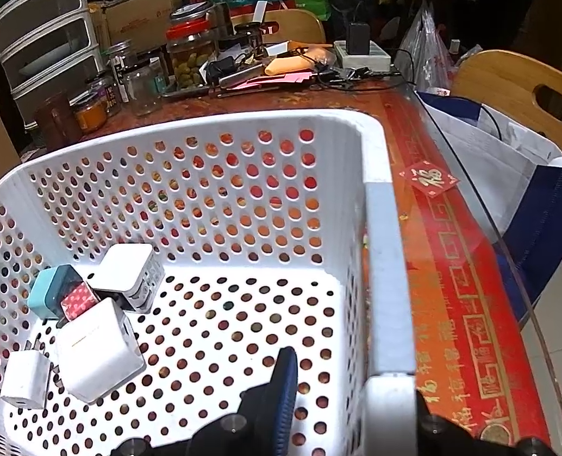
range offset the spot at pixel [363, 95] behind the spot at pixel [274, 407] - 425 mm.
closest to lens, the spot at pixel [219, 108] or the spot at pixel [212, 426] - The spot at pixel [212, 426].
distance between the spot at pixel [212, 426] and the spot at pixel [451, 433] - 63 mm.
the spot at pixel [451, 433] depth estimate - 65 mm.
